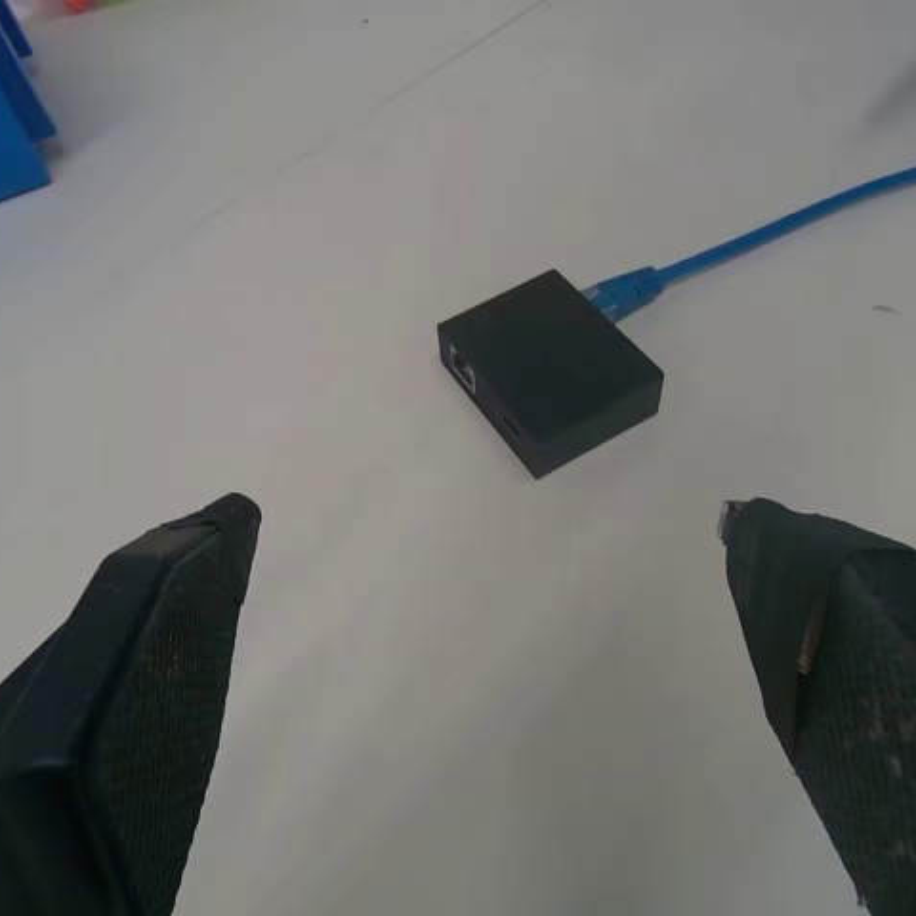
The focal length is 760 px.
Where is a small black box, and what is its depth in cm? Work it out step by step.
Pixel: (546, 367)
Edge pixels: (496, 298), (609, 438)
Apparent span = √((609 - 496)² + (438 - 298)²) = 180 px
Actual span ≈ 6.0 cm
Distance from the camera = focal length × actual span / apparent span = 760 × 6.0 / 180 = 25.3 cm
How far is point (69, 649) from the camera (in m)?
0.064
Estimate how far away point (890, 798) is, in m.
0.065
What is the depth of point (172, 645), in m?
0.071
